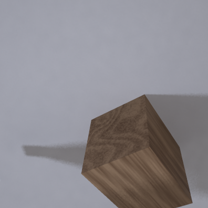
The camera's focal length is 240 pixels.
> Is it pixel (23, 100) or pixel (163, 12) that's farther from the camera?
pixel (23, 100)
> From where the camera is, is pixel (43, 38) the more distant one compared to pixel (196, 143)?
no
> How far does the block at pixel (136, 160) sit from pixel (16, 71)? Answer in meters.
0.061 metres
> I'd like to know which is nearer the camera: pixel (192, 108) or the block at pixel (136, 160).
the block at pixel (136, 160)
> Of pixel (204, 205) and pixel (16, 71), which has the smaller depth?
pixel (16, 71)
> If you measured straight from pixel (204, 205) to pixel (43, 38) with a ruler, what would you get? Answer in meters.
0.138 metres
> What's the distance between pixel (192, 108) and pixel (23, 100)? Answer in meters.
0.077 metres
